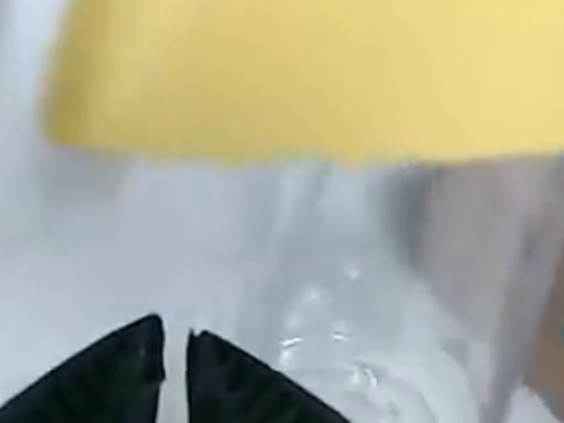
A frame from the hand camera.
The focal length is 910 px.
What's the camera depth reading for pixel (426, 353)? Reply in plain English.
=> It's 0.245 metres away.
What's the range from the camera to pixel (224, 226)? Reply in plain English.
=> About 0.280 metres.
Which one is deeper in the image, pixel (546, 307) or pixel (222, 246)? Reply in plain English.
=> Probably pixel (222, 246).
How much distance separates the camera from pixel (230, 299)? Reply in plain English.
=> The depth is 0.258 metres.
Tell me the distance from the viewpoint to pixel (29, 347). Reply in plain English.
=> It's roughly 0.242 metres from the lens.
